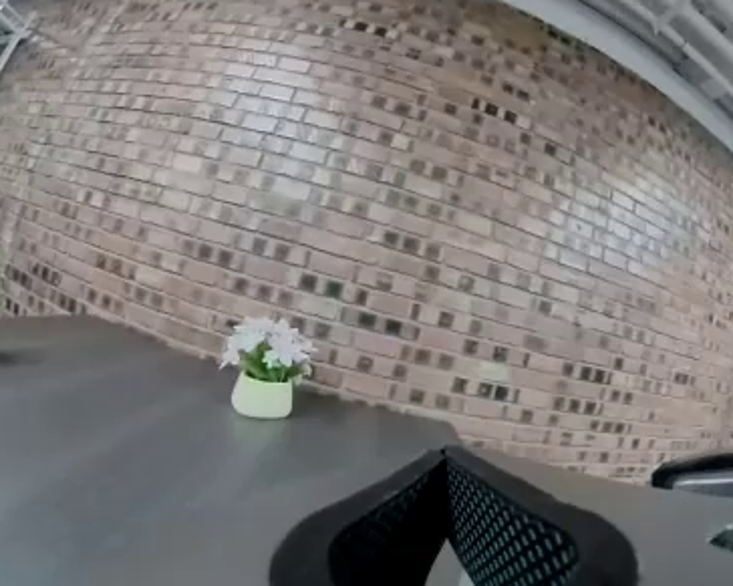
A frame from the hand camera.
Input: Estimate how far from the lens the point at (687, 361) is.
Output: 821 millimeters.
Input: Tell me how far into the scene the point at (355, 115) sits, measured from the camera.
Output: 895 millimeters.
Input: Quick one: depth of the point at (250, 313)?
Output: 889 millimeters.
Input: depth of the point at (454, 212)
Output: 874 millimeters.
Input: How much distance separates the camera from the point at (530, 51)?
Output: 883 millimeters.
